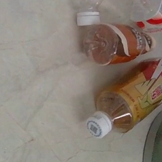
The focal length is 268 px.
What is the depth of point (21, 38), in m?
0.32
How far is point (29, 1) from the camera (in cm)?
33.5
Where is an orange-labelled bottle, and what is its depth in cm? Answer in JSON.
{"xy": [135, 95], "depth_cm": 36.6}
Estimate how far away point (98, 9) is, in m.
0.42
